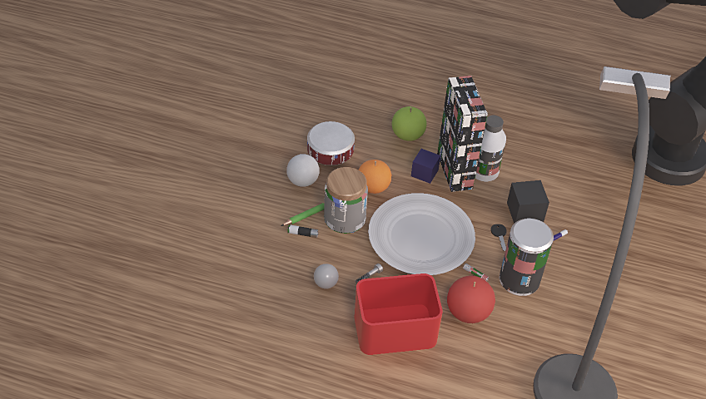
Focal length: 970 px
Q1. Depth to the block at (425, 165), please. Use feet. Just the number.
A1. 6

Q2. please estimate depth for the bottle at (491, 150)
Use feet. Just the number.
A2. 5

Q3. So how far away from us is the battery at (302, 231) in this picture (feet)? Just the number.
A3. 5

Q4. What distance is the can at (330, 143) from the camera at (feet)? Just the number.
A4. 6

